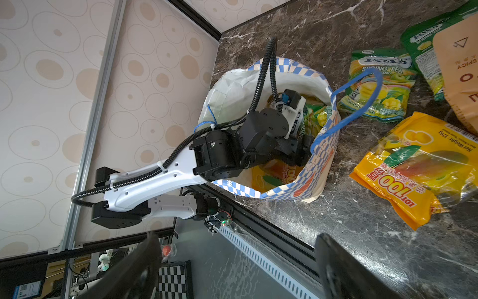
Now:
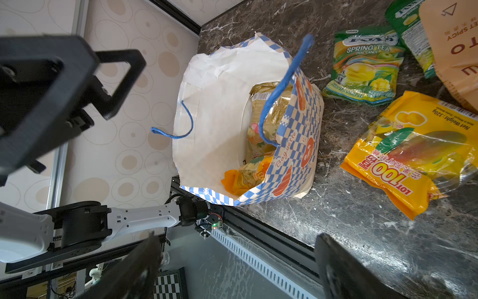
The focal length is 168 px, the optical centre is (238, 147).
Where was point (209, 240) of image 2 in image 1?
[217, 236]
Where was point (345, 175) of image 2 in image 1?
[353, 184]
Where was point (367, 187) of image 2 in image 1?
[373, 197]
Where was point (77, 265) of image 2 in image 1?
[95, 247]
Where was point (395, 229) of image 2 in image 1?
[398, 238]
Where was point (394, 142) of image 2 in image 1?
[402, 157]
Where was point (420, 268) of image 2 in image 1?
[420, 276]
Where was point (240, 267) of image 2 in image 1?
[246, 264]
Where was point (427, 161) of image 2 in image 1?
[431, 177]
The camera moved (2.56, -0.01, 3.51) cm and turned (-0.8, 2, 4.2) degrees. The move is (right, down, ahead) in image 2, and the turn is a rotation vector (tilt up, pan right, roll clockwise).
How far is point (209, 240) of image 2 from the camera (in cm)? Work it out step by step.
Same point in image 1: (217, 236)
Lens distortion: small, but non-square pixels can throw off triangulation
Depth by eye ≈ 63.9 cm
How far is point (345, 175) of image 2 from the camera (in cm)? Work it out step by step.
Same point in image 1: (353, 184)
Lens distortion: small
With the camera's turn undone = (353, 184) rotated by (0.8, -2, -4.2) degrees = (347, 173)
Shift in x = 347 − 345 = 2 px, too small to triangulate
Depth by eye ≈ 37.0 cm
